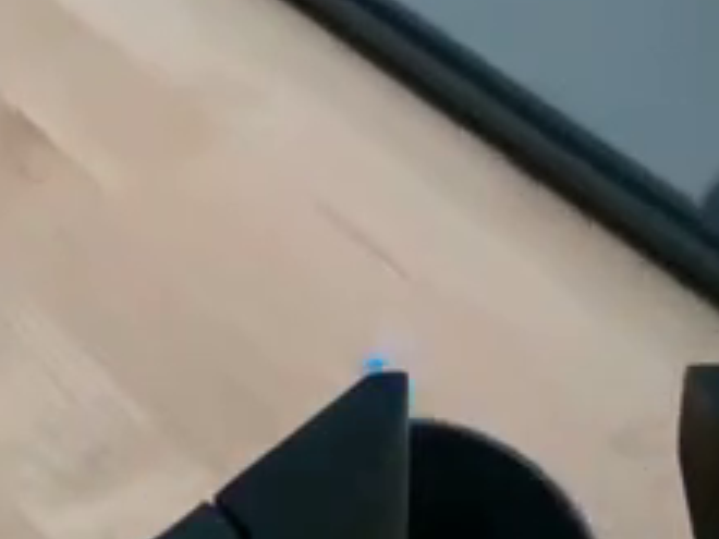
[request] hey which is further back, pixel (197, 276) or pixel (181, 8)
[reply] Pixel (181, 8).
[request] Depth of pixel (465, 298) from the viewer? No need to be exact.
[reply] 364 mm.
[request] In this picture, how far from the camera is pixel (158, 213)? No need to be exact.
[reply] 390 mm.
